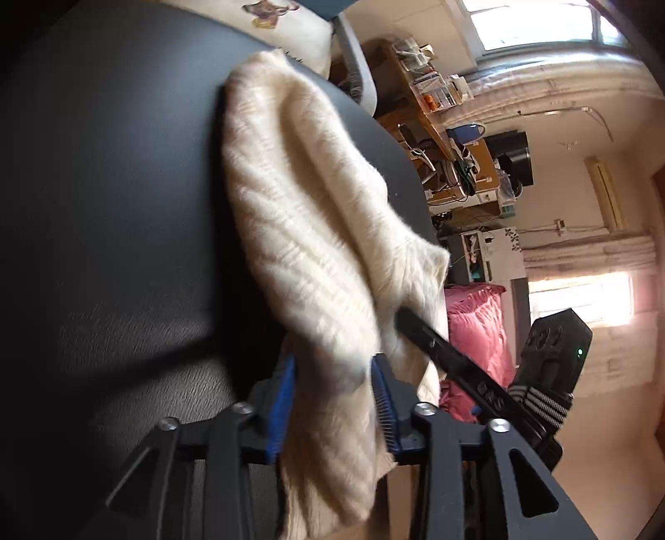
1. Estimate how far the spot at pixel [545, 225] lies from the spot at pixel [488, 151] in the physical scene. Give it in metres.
1.213
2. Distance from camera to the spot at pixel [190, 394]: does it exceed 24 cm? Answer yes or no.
no
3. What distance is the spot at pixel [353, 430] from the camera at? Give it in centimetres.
11.6
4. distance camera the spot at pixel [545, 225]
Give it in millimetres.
1900
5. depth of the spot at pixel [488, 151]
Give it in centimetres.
142.8
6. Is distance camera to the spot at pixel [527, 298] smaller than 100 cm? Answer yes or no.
no
